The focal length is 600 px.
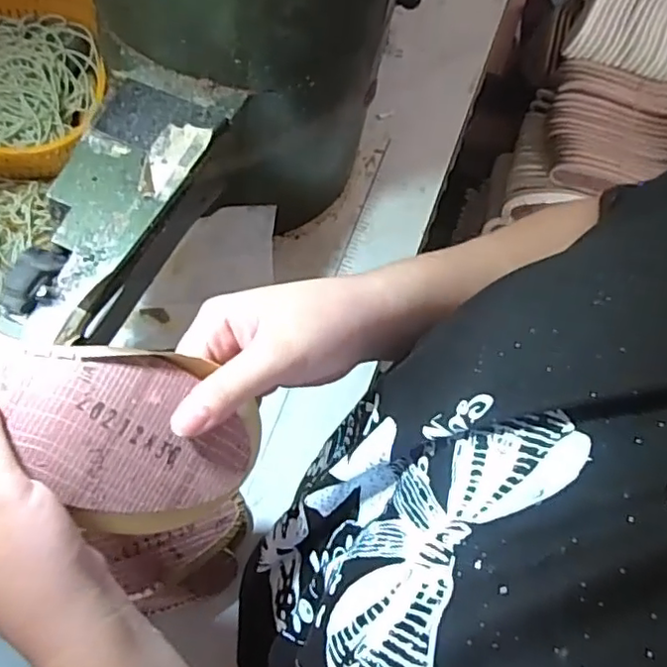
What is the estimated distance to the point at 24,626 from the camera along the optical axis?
0.752 ft

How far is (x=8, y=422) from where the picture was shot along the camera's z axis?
0.25 meters

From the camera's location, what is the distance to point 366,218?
0.58m

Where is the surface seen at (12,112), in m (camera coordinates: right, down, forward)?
(-0.269, -0.185, 0.480)

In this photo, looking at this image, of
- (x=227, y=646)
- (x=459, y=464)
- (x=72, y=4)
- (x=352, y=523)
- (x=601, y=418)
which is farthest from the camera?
(x=72, y=4)

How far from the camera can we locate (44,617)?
9.05 inches

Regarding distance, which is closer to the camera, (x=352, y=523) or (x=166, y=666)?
(x=166, y=666)

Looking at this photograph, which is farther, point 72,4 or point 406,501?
point 72,4

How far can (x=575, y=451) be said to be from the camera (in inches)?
8.46

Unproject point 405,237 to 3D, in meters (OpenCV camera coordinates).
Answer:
(0.066, -0.091, 0.581)

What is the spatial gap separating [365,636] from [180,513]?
12.5cm

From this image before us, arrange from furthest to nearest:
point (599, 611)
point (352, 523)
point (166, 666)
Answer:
point (352, 523) > point (166, 666) > point (599, 611)

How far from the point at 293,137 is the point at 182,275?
163mm

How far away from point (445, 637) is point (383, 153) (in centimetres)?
49.9

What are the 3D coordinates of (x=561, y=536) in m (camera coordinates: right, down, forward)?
(0.070, 0.063, 0.194)

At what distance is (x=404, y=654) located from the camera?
0.19 metres

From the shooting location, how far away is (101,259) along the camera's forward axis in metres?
0.33

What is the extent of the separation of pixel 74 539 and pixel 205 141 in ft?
0.80

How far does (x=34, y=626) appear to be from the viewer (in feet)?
0.75

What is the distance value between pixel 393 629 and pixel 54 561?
0.14 meters

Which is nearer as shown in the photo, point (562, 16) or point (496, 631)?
point (496, 631)

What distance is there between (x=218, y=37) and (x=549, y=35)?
741 millimetres

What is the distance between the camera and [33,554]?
23.2cm
